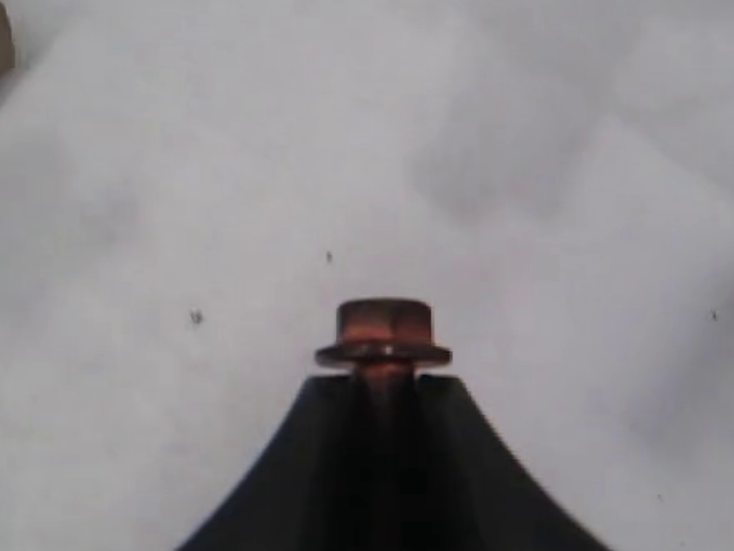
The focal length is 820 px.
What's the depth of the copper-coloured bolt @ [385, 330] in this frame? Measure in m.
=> Depth: 0.112 m.
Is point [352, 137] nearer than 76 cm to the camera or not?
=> Yes
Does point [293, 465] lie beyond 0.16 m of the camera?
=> No
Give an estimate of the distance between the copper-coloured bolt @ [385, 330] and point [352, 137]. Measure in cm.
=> About 29.6 cm, straight-line.
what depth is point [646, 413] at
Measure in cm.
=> It's 41.3 cm away.
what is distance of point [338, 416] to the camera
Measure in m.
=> It's about 0.103 m away.
